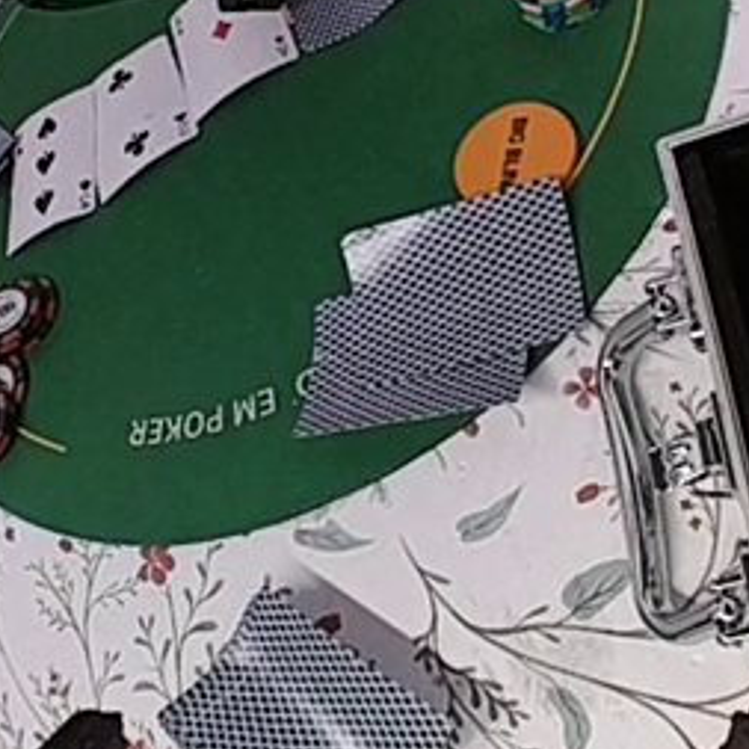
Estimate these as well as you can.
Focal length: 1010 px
Which object has the greater depth, the table at <498, 561> or the orange button at <513, 149>?
Answer: The orange button.
How far does the face-down deck at <315, 723> sit from the orange button at <513, 149>?
Answer: ~8.5 inches.
Distance between the green mat at <202, 294> and the table at <498, 561> please
Answer: ~6.9 inches.
